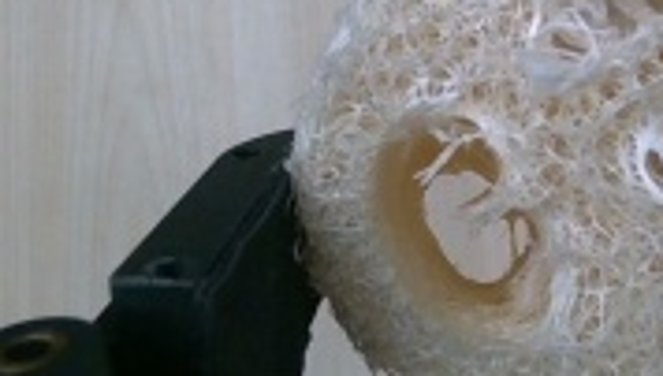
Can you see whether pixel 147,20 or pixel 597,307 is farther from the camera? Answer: pixel 147,20
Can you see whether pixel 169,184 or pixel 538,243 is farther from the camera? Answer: pixel 169,184
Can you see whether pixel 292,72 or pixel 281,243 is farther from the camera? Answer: pixel 292,72
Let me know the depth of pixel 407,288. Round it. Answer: 3 inches
